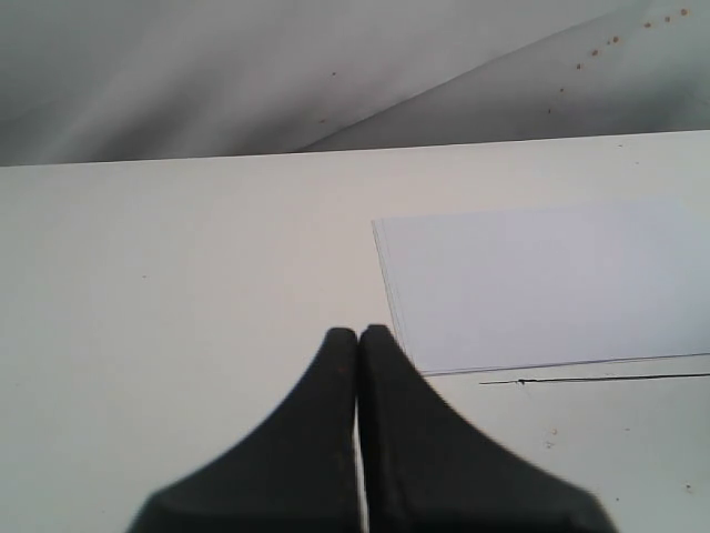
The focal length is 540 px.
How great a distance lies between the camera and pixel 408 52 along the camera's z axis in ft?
2.436

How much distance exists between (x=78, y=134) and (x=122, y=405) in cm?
53.4

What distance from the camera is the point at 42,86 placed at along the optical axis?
2.348 ft

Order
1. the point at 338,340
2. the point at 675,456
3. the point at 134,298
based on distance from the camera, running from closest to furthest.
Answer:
1. the point at 338,340
2. the point at 675,456
3. the point at 134,298

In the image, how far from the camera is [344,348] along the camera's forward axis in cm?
10.4

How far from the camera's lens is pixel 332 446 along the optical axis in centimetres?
7.0

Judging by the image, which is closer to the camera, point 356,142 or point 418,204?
point 418,204

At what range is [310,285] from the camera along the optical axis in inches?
17.93

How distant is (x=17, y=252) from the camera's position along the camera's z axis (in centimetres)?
50.9

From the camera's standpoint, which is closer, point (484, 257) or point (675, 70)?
point (484, 257)

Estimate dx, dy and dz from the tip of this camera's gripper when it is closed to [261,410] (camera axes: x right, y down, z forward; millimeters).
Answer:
(-60, 75, 230)

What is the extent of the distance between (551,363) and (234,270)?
0.266 meters

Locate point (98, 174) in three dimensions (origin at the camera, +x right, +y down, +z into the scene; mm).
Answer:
(-298, -79, 645)

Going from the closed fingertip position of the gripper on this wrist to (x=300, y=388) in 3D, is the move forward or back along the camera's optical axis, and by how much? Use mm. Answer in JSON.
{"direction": "back", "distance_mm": 31}

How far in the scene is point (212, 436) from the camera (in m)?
0.334

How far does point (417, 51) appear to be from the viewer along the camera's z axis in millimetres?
743

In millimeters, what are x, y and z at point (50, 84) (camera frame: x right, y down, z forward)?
(-392, -203, 716)

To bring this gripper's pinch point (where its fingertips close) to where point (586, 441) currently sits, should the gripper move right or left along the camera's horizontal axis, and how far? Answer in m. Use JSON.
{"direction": "right", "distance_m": 0.135}

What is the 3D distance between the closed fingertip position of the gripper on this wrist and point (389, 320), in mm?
299

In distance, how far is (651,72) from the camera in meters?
0.807

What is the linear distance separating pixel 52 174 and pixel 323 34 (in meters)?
0.373

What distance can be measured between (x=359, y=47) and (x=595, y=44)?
332 mm

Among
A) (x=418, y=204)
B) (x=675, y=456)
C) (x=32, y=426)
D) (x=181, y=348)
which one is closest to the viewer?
(x=675, y=456)

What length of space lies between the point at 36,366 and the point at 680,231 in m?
0.545

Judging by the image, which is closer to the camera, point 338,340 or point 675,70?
point 338,340

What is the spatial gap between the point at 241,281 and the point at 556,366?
0.834 feet

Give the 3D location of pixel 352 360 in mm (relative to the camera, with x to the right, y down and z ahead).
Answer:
(0, 21, 99)
